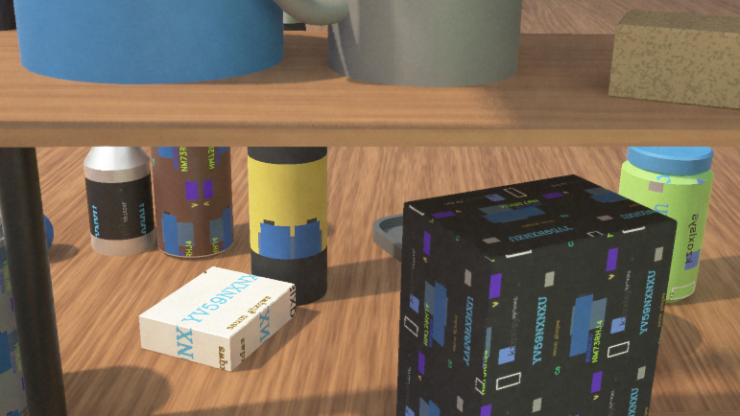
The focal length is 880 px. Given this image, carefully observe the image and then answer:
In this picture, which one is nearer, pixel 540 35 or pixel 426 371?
pixel 426 371

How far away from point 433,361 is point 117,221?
0.438 meters

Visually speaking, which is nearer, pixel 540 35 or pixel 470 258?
pixel 470 258

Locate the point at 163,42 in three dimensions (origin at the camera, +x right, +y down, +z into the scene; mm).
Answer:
(-75, -60, 322)

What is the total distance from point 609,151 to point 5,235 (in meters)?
0.789

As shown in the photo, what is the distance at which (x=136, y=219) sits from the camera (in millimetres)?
756

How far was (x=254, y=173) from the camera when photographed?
0.650 meters

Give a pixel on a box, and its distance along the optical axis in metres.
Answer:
[708,60], 0.304 metres

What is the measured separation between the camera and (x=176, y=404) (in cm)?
55.2

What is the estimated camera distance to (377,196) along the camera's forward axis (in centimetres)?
91.5

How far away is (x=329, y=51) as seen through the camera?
357mm

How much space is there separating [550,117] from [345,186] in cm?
65.4

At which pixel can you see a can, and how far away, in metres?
[193, 200], 0.733 metres

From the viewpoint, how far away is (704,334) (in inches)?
25.51

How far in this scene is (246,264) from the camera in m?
0.750

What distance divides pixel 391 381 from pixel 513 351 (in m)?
0.235

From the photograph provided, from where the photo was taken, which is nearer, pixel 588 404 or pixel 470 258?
pixel 470 258

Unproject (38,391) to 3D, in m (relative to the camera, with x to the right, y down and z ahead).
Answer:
(-0.185, 0.103, 0.495)

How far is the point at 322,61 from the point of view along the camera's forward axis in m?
0.372

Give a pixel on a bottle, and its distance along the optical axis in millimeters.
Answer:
[119,200], 743 millimeters
